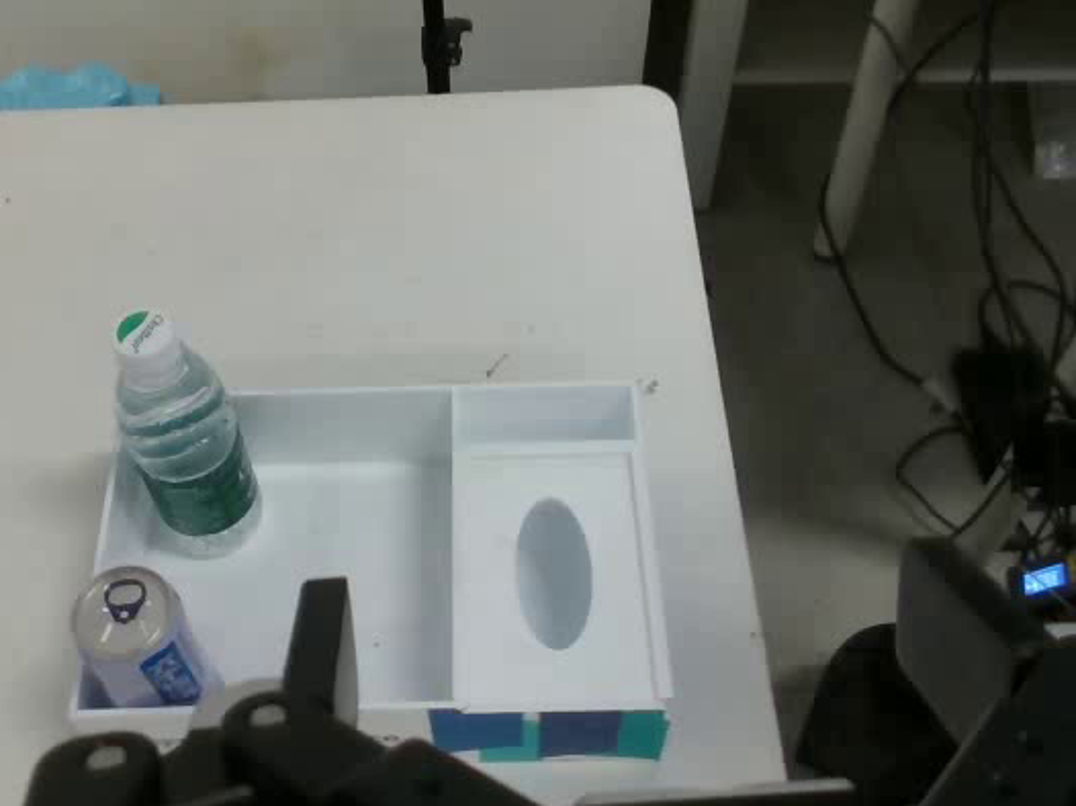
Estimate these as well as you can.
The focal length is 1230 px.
From the camera's viewpoint, the closer of the can @ (x=142, y=643) and the white box @ (x=381, y=420) is the can.
The real-world width of the can @ (x=142, y=643) is close to 0.051 meters.
Looking through the camera, the tissue box @ (x=553, y=575) is about 0.644 meters away.
The distance separating the tissue box @ (x=553, y=575) and the can @ (x=142, y=643) is roughly 0.212 meters.
